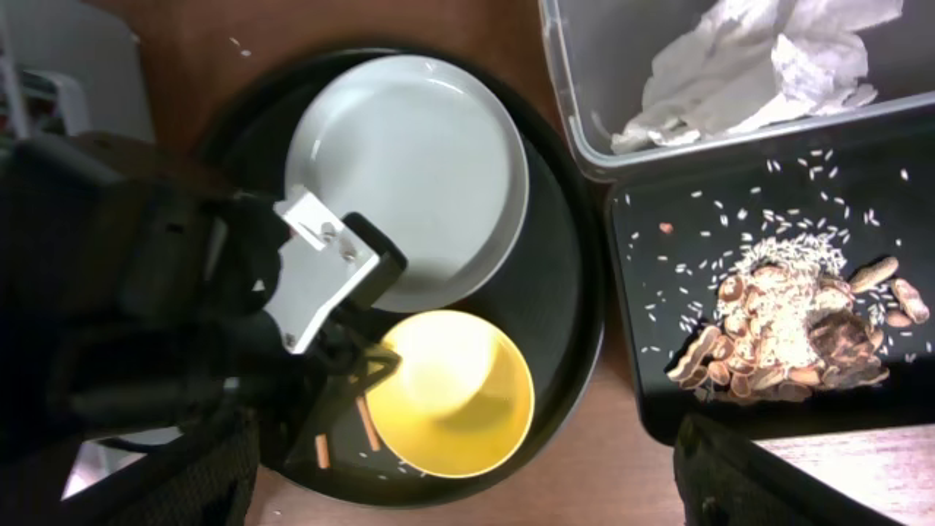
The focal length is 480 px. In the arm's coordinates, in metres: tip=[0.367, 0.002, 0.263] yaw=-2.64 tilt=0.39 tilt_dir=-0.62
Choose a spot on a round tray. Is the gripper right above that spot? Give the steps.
Round tray: pixel (541, 298)
Going straight down, the gripper lands at: (528, 280)
Gap right in the picture ≈ 0.010 m
Gap up in the picture ≈ -0.013 m
Picture right, in the arm's axes = (cos(yaw), sin(yaw)) = (cos(-2.64), sin(-2.64)) = (-0.877, -0.481)
Picture up, in the arm's axes = (-sin(yaw), cos(yaw)) = (0.481, -0.877)
Move = gap right * picture right + gap up * picture up = 0.010 * (-0.877, -0.481) + (-0.013) * (0.481, -0.877) = (-0.015, 0.007) m
Target = tip + move = (0.367, 0.002) + (-0.015, 0.007) = (0.352, 0.009) m
Length of the move = sqrt((-0.015)^2 + 0.007^2) = 0.017 m
Lined up (within 0.02 m)? 0.017 < 0.02, so yes
